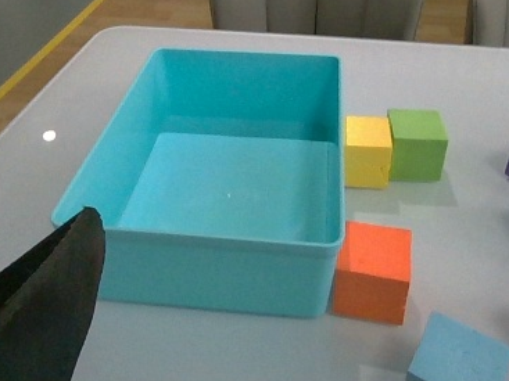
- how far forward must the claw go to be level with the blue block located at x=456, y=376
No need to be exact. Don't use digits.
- One hundred fifty-four millimetres
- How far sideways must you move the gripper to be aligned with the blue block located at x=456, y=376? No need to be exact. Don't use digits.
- Right by one hundred seventeen millimetres
